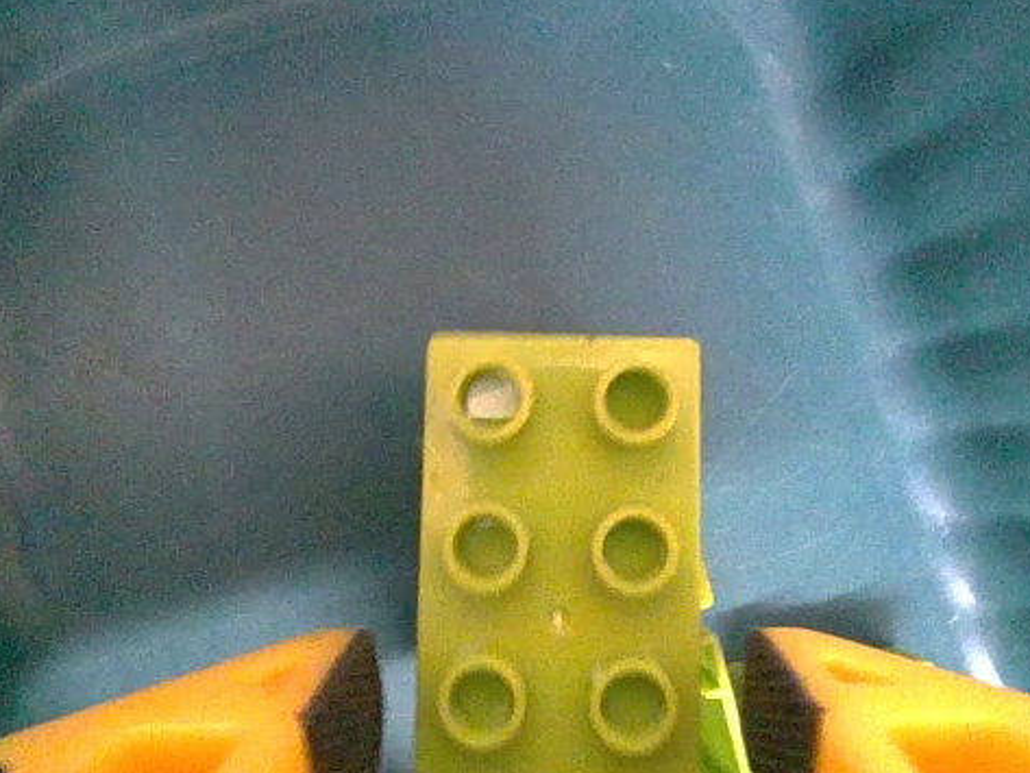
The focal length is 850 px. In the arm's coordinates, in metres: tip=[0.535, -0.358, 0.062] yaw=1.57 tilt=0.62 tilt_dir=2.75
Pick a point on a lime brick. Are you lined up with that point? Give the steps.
Lime brick: pixel (560, 578)
Spot straight below the gripper: (561, 668)
Error right in the picture ~ -0.003 m
Error up in the picture ~ 0.012 m
Picture right, in the arm's axes = (cos(yaw), sin(yaw)) = (cos(1.57), sin(1.57)) = (0.001, 1.000)
Picture up, in the arm's axes = (-sin(yaw), cos(yaw)) = (-1.000, 0.001)
Move = error right * picture right + error up * picture up = -0.003 * (0.001, 1.000) + 0.012 * (-1.000, 0.001) = (-0.012, -0.003) m
Goal = tip + move = (0.535, -0.358) + (-0.012, -0.003) = (0.523, -0.361) m
Distance to move = sqrt((-0.012)**2 + (-0.003)**2) = 0.012 m
Lined up (within 0.02 m)? 0.012 < 0.02, so yes
